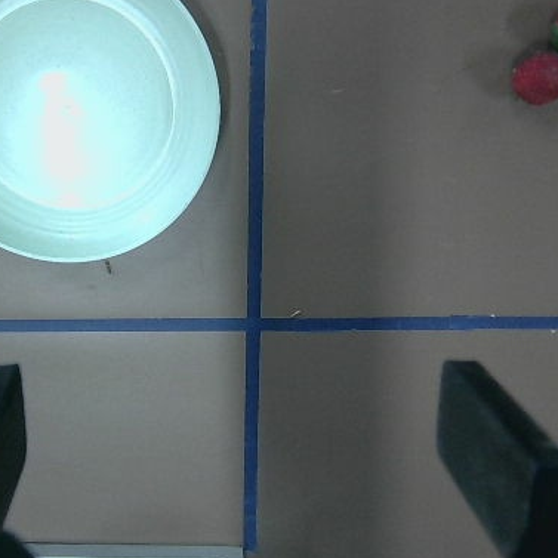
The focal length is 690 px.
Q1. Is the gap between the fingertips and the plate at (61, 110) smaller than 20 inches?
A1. yes

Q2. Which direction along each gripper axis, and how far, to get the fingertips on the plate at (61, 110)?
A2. left 3.7 inches, up 1.6 inches, forward 11.8 inches

